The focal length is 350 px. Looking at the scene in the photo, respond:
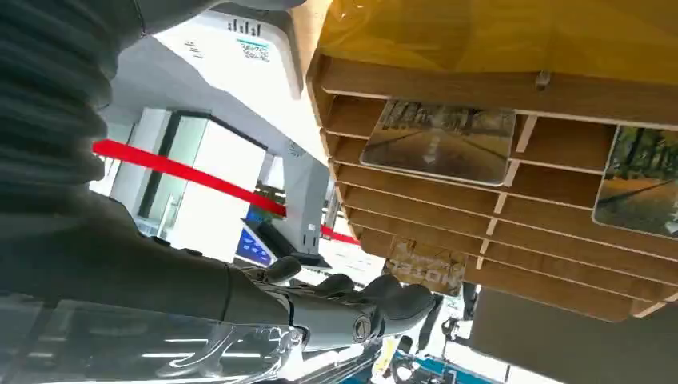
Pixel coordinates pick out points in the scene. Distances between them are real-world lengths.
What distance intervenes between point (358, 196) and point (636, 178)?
0.153 m

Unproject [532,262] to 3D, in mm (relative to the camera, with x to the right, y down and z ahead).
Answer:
(130, 45, 231)

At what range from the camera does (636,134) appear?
5.35 inches

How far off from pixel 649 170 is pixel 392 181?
12.3 centimetres

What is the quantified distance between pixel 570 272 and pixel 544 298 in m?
0.032

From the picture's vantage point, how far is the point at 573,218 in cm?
18.9

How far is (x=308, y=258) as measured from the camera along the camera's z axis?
163.1cm

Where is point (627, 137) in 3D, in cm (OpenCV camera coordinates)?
(11.5, -2.3, 13.7)

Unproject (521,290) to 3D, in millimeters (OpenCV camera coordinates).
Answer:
(133, 70, 251)

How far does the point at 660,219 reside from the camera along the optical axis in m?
0.138

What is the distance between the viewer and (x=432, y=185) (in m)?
0.213

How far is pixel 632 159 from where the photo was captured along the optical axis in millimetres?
138

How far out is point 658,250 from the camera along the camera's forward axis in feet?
0.579

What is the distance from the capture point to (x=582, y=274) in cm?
22.3

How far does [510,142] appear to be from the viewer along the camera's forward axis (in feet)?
0.426

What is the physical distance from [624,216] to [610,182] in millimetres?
15
